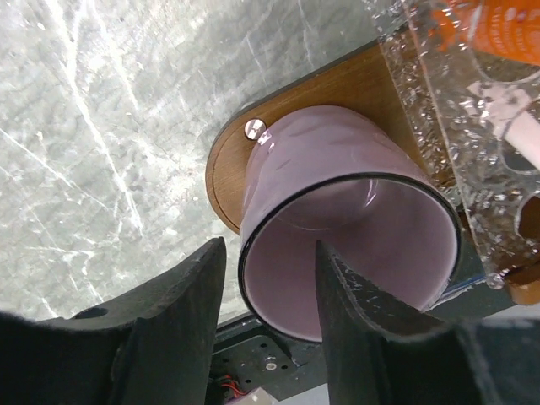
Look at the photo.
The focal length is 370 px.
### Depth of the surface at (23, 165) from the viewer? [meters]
Estimated at 0.233m.

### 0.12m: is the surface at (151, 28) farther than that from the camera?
Yes

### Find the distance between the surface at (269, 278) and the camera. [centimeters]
Its depth is about 16.8cm.

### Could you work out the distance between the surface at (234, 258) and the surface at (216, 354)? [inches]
Roughly 6.5in in a straight line.

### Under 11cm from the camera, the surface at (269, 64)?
No

